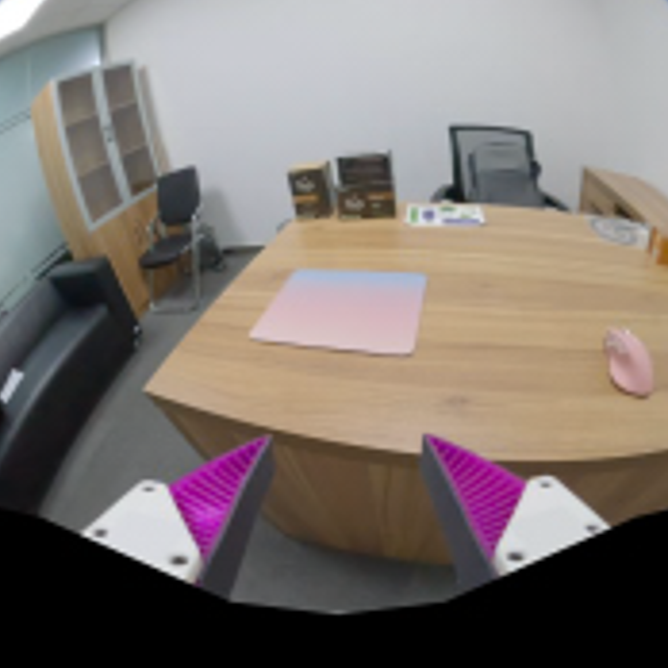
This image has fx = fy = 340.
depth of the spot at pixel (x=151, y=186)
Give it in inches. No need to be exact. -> Approximately 81in
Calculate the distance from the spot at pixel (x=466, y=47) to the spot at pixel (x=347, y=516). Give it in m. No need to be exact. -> Approximately 2.11m
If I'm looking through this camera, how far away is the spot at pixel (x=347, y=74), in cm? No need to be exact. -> Approximately 151cm
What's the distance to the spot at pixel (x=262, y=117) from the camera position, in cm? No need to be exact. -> Approximately 181cm
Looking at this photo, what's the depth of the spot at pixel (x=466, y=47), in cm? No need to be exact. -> Approximately 120cm
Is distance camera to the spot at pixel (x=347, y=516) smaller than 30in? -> Yes
